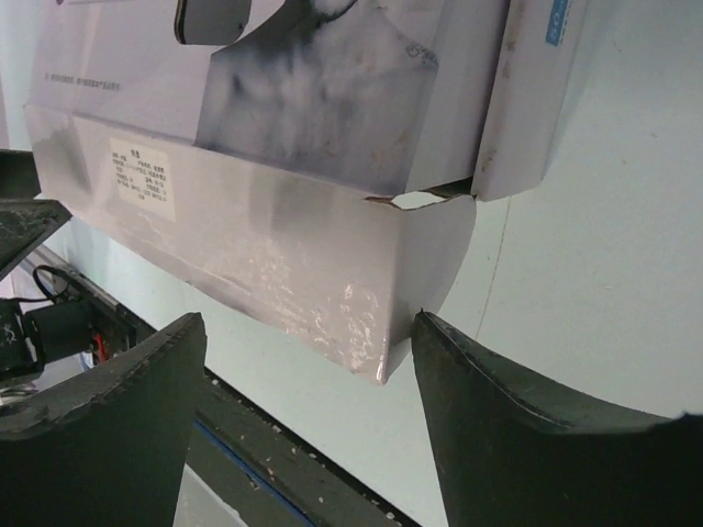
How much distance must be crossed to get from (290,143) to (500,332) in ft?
0.455

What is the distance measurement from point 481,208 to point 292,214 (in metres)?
0.106

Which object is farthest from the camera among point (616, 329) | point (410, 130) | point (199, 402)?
point (199, 402)

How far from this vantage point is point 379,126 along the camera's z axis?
123 millimetres

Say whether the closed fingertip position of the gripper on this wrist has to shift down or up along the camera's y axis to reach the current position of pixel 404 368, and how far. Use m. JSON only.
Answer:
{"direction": "down", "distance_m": 0.040}

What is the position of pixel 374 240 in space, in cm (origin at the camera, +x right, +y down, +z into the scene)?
(0.6, -0.6, 12.7)

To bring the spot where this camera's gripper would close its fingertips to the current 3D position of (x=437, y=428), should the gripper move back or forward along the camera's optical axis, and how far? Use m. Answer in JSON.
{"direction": "back", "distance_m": 0.028}

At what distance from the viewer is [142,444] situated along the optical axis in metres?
0.088

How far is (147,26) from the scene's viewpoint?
186 millimetres

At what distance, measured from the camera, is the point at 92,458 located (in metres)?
0.068

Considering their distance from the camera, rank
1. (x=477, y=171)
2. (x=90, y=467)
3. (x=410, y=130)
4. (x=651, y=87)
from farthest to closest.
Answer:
1. (x=651, y=87)
2. (x=477, y=171)
3. (x=410, y=130)
4. (x=90, y=467)

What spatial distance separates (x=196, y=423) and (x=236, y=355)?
0.355 ft

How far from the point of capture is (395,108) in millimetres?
120

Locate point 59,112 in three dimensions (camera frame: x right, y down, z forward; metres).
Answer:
(-0.153, -0.080, 0.235)

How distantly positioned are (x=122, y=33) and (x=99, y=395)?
0.182m

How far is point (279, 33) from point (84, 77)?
135mm

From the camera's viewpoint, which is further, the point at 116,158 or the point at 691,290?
the point at 116,158

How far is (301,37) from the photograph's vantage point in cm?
13.6

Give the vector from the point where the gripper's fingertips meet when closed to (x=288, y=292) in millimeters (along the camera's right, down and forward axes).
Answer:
(-7, -8, 7)

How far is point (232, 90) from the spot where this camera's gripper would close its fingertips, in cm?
8.0

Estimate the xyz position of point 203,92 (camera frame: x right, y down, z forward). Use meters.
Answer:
(-0.053, -0.061, 0.164)

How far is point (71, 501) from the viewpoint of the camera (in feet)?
0.204

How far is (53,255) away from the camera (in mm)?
575

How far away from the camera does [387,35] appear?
0.120m

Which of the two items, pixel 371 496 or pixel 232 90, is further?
pixel 371 496

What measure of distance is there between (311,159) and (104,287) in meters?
0.447

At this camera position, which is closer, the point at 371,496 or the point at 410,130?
the point at 410,130
